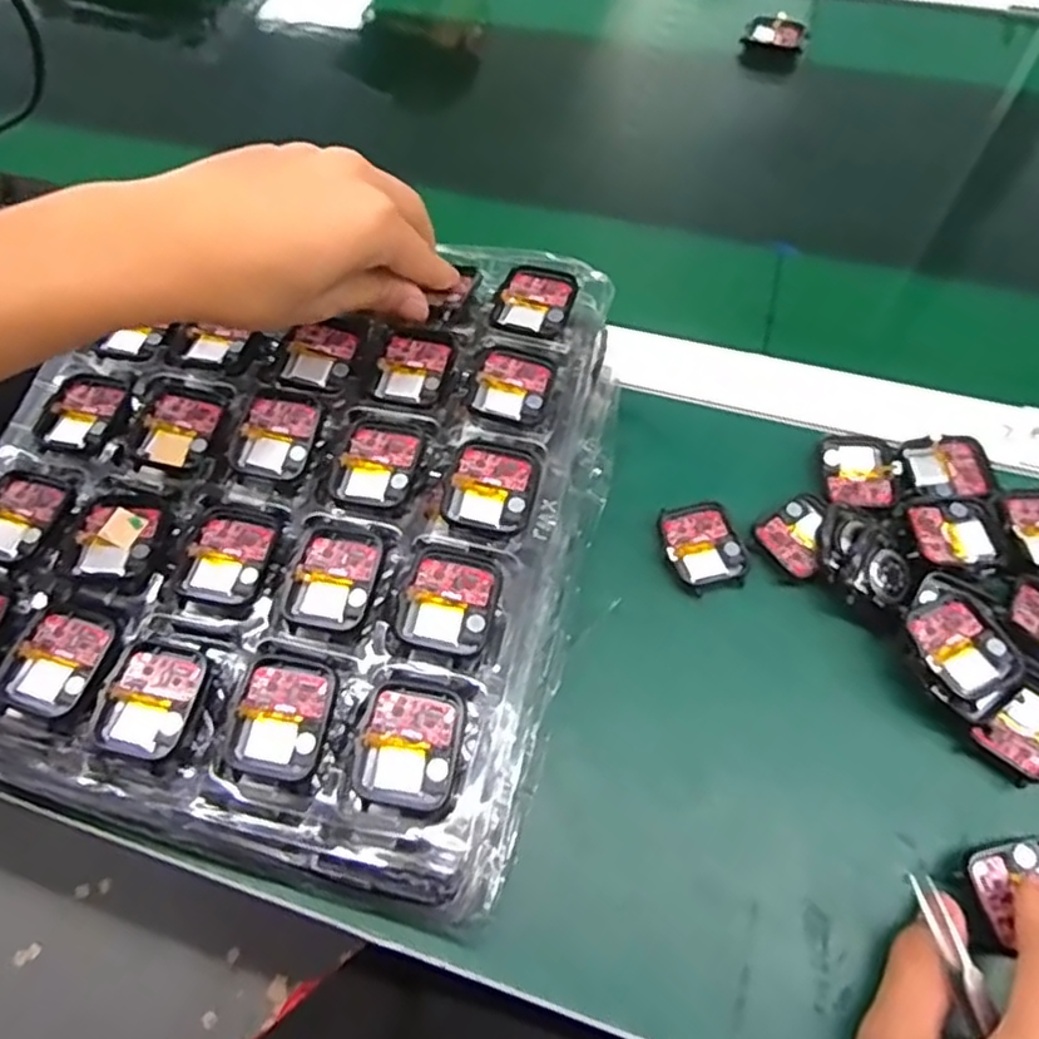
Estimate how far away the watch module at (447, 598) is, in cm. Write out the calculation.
Edge pixels: (459, 556), (435, 651)
Actual size ≈ 3.9 cm
Size in pixels = √((459 - 435)² + (651 - 556)²) = 98 px
Focal length ≈ 780 px
Depth = focal length · actual size / size in pixels = 780 · 3.9 / 98 = 31.0 cm
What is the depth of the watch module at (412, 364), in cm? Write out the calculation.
Edge pixels: (420, 333), (407, 405)
Actual size ≈ 3.5 cm
Size in pixels = √((420 - 407)² + (405 - 333)²) = 73 px
Depth = focal length · actual size / size in pixels = 780 · 3.5 / 73 = 37.4 cm
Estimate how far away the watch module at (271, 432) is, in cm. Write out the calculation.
Edge pixels: (287, 397), (263, 476)
Actual size ≈ 3.8 cm
Size in pixels = √((287 - 263)² + (476 - 397)²) = 83 px
Depth = focal length · actual size / size in pixels = 780 · 3.8 / 83 = 35.7 cm
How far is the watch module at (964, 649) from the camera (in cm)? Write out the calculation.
Edge pixels: (918, 604), (998, 708)
Actual size ≈ 5.8 cm
Size in pixels = √((998 - 918)² + (708 - 604)²) = 131 px
Depth = focal length · actual size / size in pixels = 780 · 5.8 / 131 = 34.5 cm
